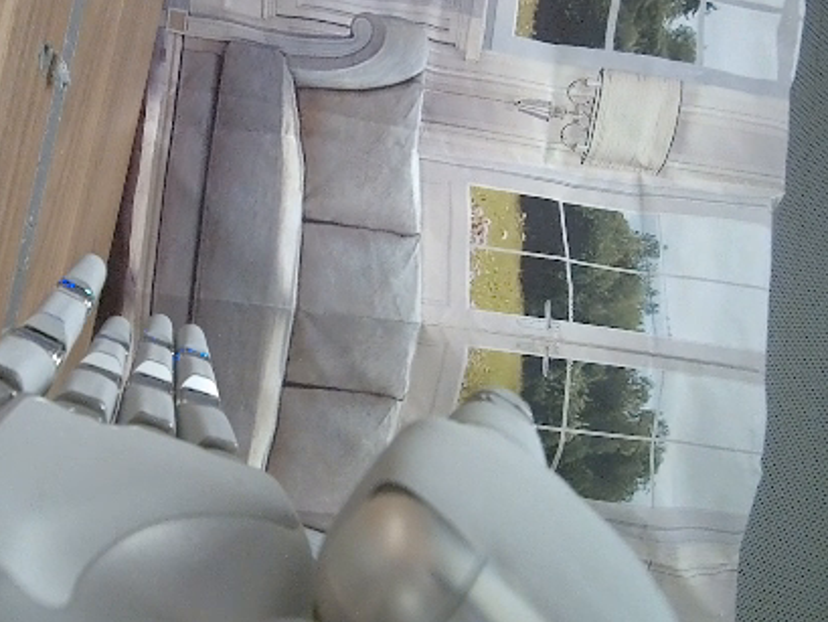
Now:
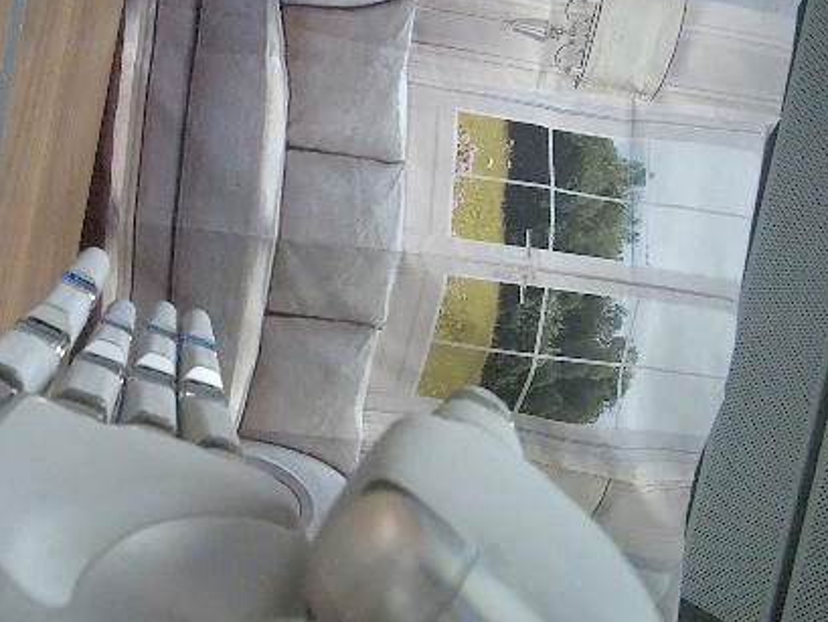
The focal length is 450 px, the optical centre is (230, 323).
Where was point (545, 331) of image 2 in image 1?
[571, 404]
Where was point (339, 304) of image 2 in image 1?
[358, 376]
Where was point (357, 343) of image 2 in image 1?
[378, 415]
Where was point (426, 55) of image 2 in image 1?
[436, 134]
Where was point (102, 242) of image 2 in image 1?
[120, 310]
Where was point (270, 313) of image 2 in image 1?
[288, 384]
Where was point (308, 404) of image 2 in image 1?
[329, 479]
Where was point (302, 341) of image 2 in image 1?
[322, 412]
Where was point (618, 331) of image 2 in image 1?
[646, 404]
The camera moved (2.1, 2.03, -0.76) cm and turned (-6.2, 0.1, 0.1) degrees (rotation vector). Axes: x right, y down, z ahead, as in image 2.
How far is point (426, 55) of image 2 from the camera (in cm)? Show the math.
In image 1: (436, 134)
Lens distortion: small, but non-square pixels can throw off triangulation
Depth ≈ 56.6 cm
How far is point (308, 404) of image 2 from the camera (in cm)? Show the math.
In image 1: (329, 479)
Lens distortion: small, but non-square pixels can throw off triangulation
Depth ≈ 58.6 cm
